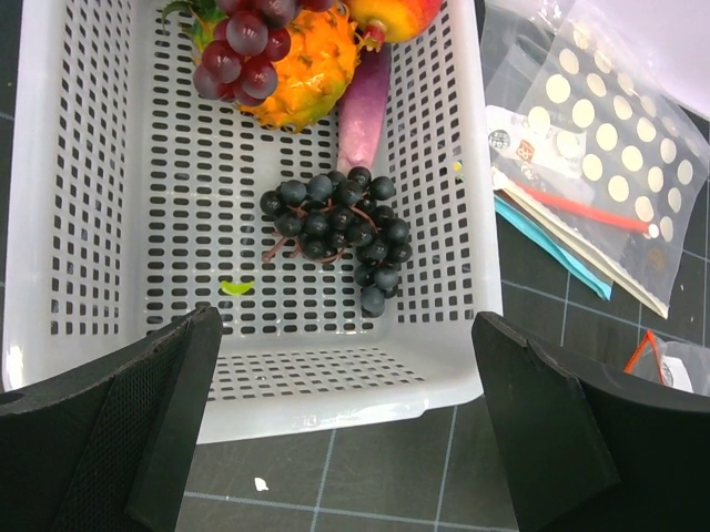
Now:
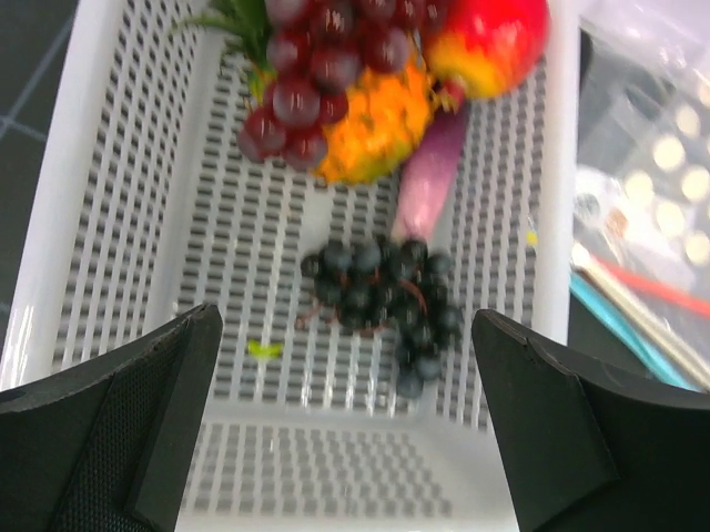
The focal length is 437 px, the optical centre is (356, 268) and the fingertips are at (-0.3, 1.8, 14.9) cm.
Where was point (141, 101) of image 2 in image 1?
[92, 56]
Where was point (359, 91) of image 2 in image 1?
[296, 31]
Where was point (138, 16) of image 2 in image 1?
out of view
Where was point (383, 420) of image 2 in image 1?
[353, 338]
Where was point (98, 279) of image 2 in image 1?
[77, 221]
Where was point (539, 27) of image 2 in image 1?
out of view
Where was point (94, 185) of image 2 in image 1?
[65, 129]
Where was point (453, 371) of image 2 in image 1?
[408, 283]
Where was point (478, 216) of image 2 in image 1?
[410, 148]
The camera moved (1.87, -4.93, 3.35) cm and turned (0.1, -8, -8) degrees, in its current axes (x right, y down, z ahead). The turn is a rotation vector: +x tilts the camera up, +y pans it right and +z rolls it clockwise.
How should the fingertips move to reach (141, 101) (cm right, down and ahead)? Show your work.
Match in image 1: (92, 56)
Lens distortion: small
Corrected for the turn = (92, 56) rotated by (-0.1, 8, 8) degrees = (198, 42)
Parallax in y = 42 - 101 = -59 px
Pixels from centre = 42 - 268 = -226 px
Depth = (focal length * move down - pixels from centre * move ahead) / parallax = (437 * (-4.93) - (-226) * 3.35) / (-59) = (-2154.41 - (-757.1)) / (-59) = -1397.31 / (-59) = 23.7 cm
Right of the camera = (x - centre x) * depth / focal length = (141 - 356) * 23.7 / 437 = -11.7 cm
Down from the camera = (y - centre y) * depth / focal length = (101 - 268) * 23.7 / 437 = -9.1 cm
Offset = (right, down, depth) - fingertips = (-11.7, -9.1, 23.7) - (-0.3, 1.8, 14.9) = (-11.4, -10.9, 8.8) cm
If I closed now, would that point be between the fingertips? no
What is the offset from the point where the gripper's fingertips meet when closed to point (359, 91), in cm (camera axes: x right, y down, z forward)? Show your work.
Match in image 1: (296, 31)
Lens distortion: small
Corrected for the turn = (296, 31) rotated by (-0.1, 8, 8) degrees = (390, 31)
Parallax in y = 31 - 91 = -60 px
Pixels from centre = 31 - 268 = -237 px
Depth = (focal length * move down - pixels from centre * move ahead) / parallax = (437 * (-4.93) - (-237) * 3.35) / (-60) = (-2154.41 - (-793.95)) / (-60) = -1360.46 / (-60) = 22.7 cm
Right of the camera = (x - centre x) * depth / focal length = (359 - 356) * 22.7 / 437 = 0.2 cm
Down from the camera = (y - centre y) * depth / focal length = (91 - 268) * 22.7 / 437 = -9.2 cm
Offset = (right, down, depth) - fingertips = (0.2, -9.2, 22.7) - (-0.3, 1.8, 14.9) = (0.5, -11.0, 7.8) cm
If I closed now, would that point be between the fingertips? no
